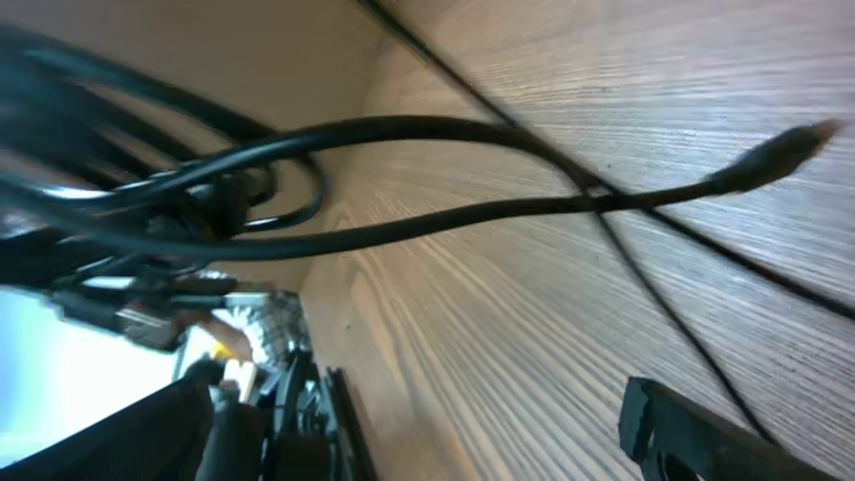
Query: What planar move lines the claw up with the small plug, no forward motion?
Result: right 0.136 metres, up 0.032 metres
Query: How far ahead along the tool axis is the small plug from the TCP?
Result: approximately 0.092 metres
